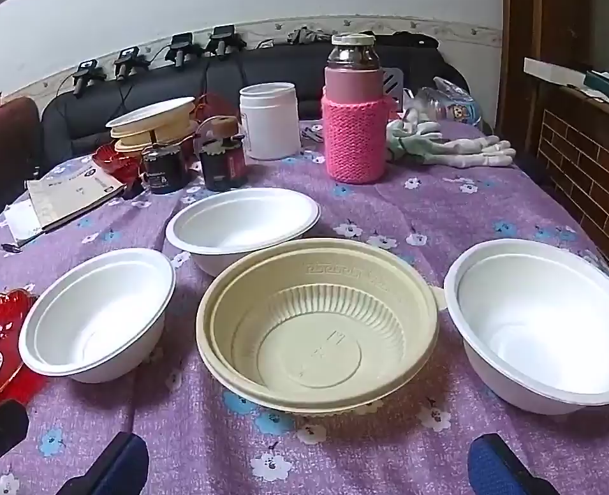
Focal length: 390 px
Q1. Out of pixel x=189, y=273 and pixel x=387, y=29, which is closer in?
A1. pixel x=189, y=273

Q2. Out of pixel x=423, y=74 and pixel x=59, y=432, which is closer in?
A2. pixel x=59, y=432

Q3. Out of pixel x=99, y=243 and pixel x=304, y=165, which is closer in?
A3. pixel x=99, y=243

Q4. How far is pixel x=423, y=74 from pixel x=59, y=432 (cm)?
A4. about 161.8 cm

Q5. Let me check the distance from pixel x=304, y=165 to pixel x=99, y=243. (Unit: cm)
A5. about 29.2 cm

